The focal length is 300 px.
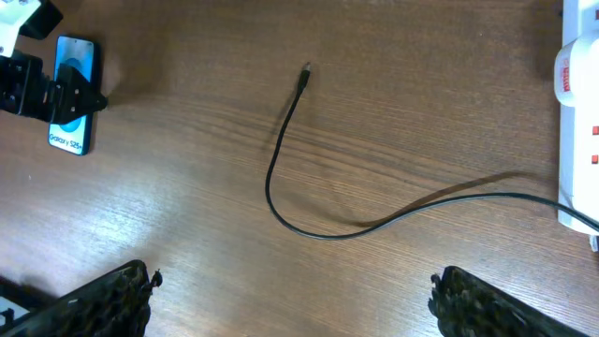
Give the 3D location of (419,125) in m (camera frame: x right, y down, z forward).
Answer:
(0.119, -0.041, 0.294)

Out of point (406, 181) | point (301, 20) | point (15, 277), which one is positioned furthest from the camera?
point (15, 277)

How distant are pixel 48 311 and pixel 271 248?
30.1cm

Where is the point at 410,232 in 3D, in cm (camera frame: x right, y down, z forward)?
(11.4, 6.5, 30.4)

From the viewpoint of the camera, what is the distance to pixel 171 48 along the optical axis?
376 millimetres

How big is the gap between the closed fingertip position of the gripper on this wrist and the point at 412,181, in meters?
0.24

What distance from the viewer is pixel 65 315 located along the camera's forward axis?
0.06m

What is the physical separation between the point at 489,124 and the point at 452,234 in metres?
0.11

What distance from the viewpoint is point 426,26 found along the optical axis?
11.23 inches

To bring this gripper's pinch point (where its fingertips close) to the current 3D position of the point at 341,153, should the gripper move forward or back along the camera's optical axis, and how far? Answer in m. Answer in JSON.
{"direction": "forward", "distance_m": 0.225}

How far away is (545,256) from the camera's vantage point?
26.9 centimetres

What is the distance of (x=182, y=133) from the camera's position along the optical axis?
0.38m

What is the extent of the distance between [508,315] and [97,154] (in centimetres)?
49.2

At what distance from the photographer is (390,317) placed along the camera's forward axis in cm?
31.7

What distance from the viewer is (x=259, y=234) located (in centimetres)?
35.8

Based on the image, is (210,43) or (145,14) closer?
(210,43)

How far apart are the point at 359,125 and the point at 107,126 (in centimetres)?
34.5

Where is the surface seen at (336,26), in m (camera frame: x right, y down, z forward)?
(0.041, -0.145, 0.311)

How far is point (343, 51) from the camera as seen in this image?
311mm

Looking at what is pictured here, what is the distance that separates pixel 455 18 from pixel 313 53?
137mm

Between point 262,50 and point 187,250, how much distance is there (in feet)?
0.87

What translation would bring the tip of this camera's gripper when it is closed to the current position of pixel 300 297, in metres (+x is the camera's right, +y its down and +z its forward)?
(0.005, 0.113, 0.253)

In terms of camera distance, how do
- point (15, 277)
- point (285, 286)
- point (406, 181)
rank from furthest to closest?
point (15, 277), point (285, 286), point (406, 181)

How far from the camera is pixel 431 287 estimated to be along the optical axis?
0.30m

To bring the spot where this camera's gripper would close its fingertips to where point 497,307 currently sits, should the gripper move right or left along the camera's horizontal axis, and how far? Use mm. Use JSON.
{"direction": "right", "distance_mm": 46}

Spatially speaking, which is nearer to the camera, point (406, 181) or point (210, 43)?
point (406, 181)

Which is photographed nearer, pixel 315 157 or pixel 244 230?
pixel 315 157
